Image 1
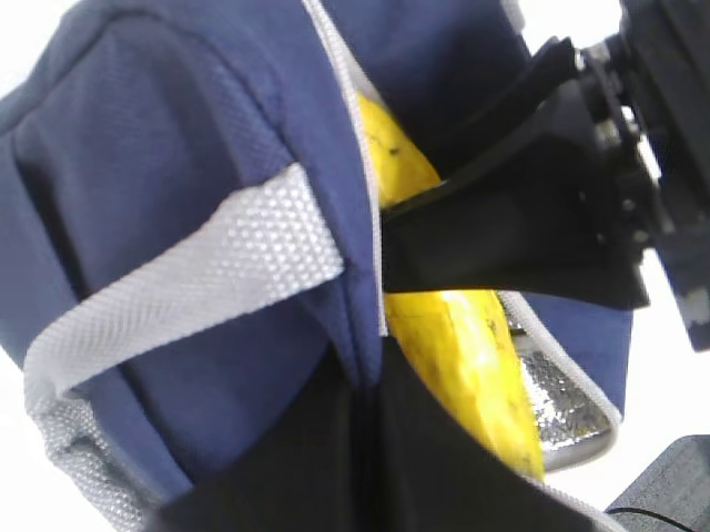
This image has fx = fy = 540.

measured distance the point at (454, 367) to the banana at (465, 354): 0.5 centimeters
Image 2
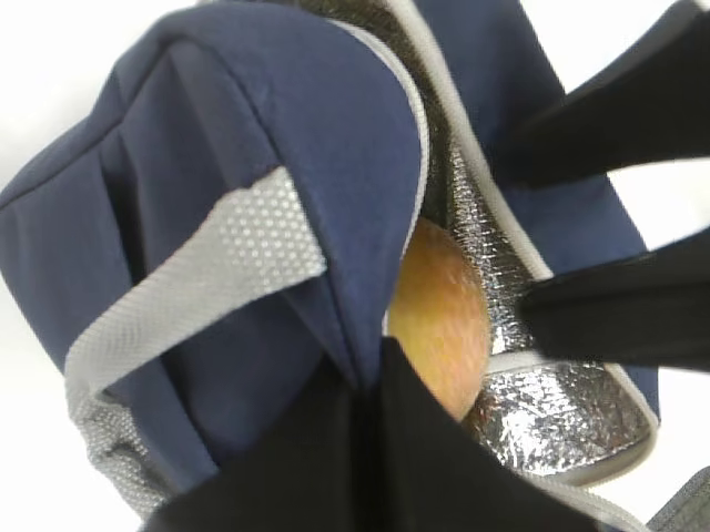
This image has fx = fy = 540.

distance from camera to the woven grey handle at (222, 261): 9.4 centimeters
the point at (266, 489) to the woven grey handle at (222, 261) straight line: 4.2 centimeters
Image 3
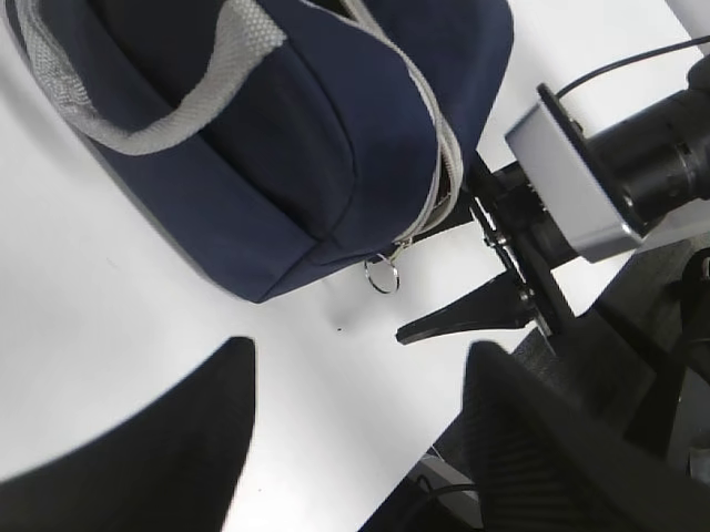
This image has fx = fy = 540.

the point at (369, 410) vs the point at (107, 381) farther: the point at (369, 410)
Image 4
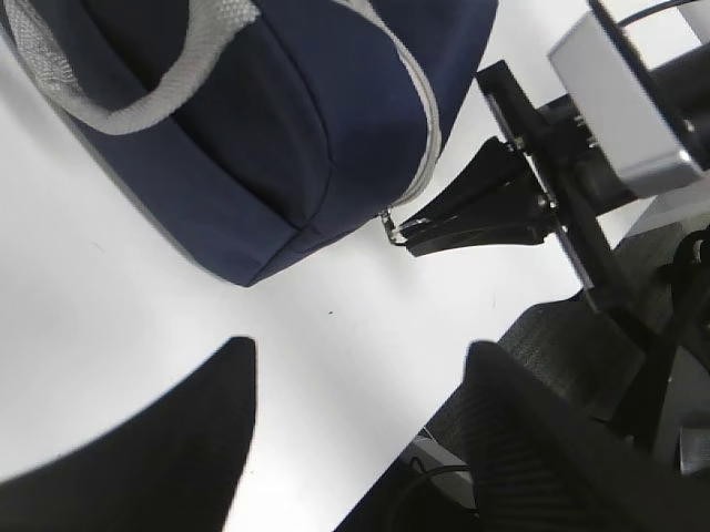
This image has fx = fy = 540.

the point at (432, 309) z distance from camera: 38.0 centimeters
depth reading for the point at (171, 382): 31.0 centimeters
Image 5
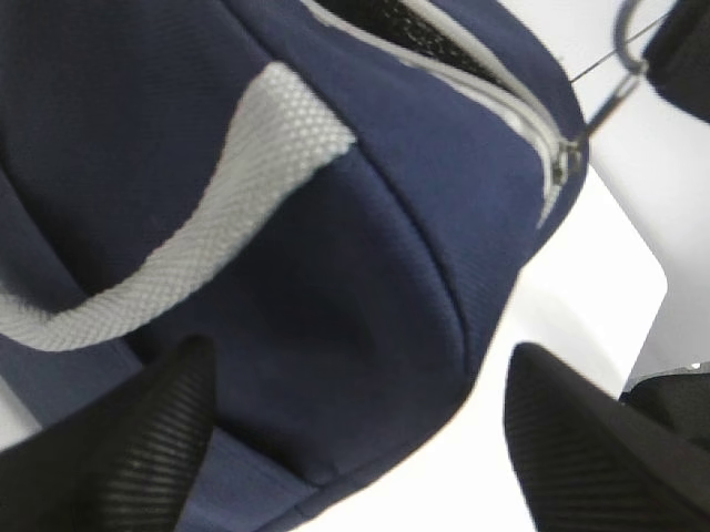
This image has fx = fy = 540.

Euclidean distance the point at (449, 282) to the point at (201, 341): 5.1 centimeters
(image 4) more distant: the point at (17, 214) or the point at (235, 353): the point at (17, 214)
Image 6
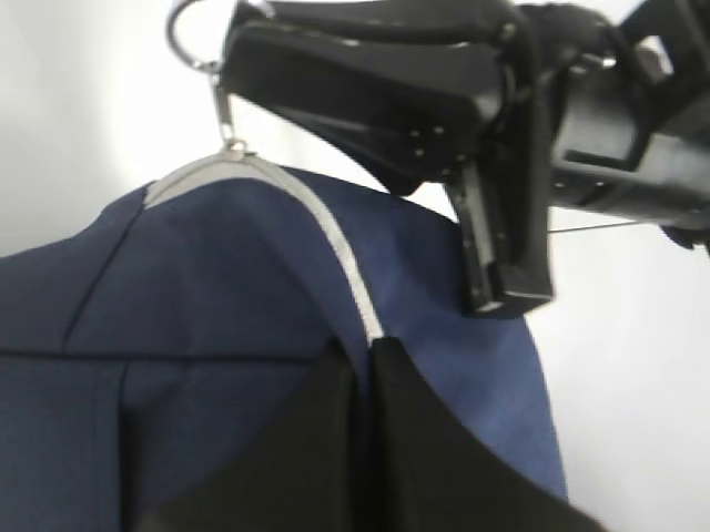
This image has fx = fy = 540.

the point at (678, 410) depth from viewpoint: 61.0 centimeters
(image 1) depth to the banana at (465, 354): 14.8 centimeters
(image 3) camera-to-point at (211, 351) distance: 32.3 centimeters
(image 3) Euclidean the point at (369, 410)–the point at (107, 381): 15.5 centimeters
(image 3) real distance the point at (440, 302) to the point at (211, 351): 16.0 centimeters
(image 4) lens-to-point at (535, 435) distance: 8.2 centimeters
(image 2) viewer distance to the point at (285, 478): 6.6 centimeters
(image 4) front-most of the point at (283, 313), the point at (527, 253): the point at (283, 313)
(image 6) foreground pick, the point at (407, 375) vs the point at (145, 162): the point at (407, 375)
